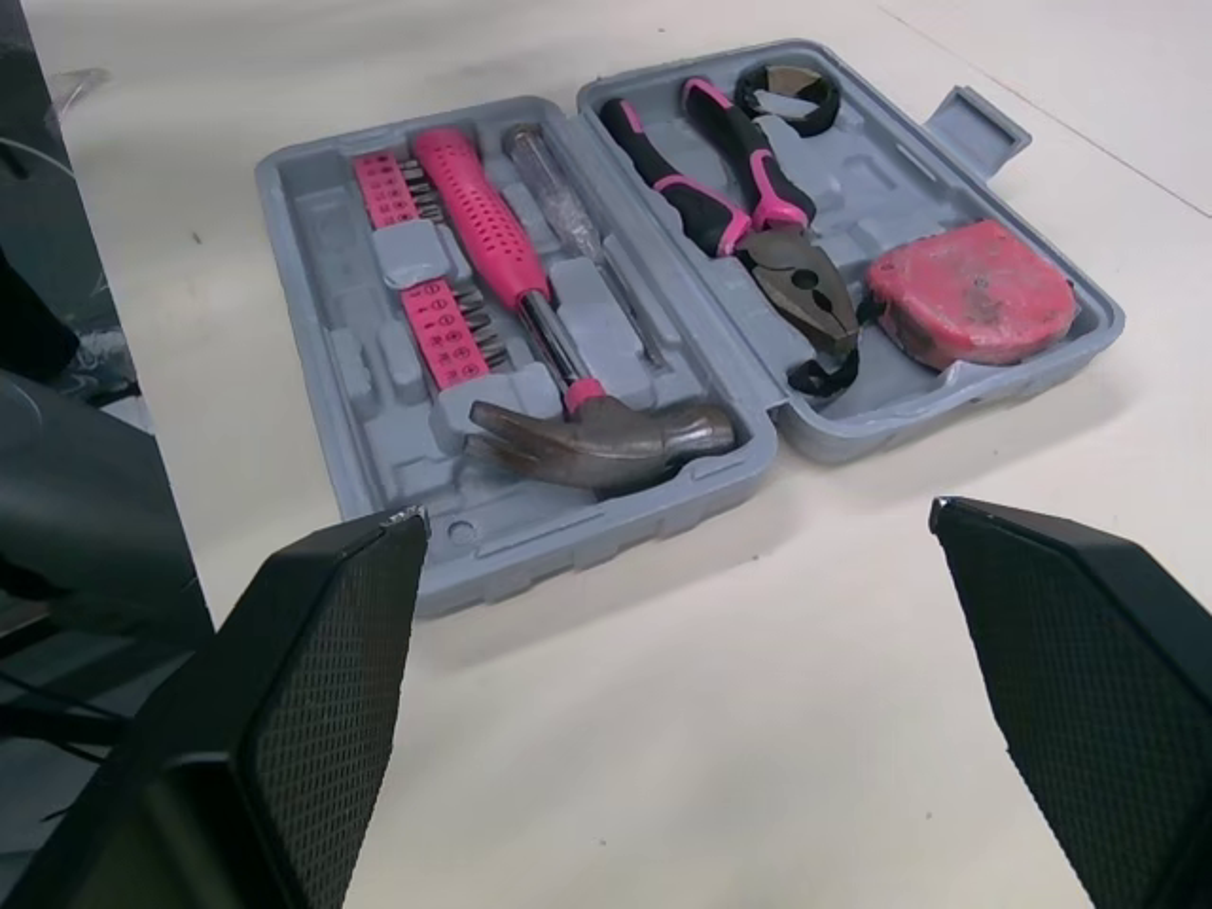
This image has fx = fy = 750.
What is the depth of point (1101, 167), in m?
0.31
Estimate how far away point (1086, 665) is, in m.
0.07
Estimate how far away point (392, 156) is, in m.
0.29
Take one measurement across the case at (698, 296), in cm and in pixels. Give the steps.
Actual span ≈ 25.0 cm
Edges: (309, 394), (1018, 217)
Span in the image = sqrt((1018 - 309)^2 + (394 - 217)^2) = 731 px
